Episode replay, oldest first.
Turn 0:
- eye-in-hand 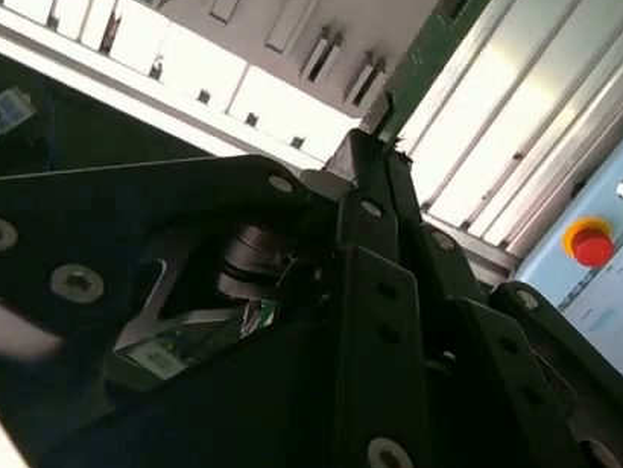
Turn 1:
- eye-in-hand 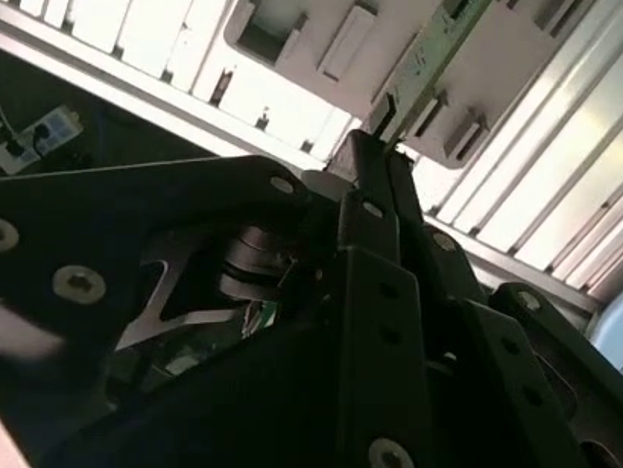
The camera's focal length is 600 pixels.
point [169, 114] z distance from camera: 47.3 cm
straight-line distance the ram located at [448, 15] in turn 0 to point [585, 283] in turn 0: 39.6 cm
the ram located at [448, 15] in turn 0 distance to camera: 15.3 cm
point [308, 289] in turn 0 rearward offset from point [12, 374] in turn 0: 4.0 cm
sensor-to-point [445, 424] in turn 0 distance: 8.5 cm
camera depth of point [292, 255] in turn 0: 11.6 cm
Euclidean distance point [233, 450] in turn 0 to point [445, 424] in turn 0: 3.4 cm
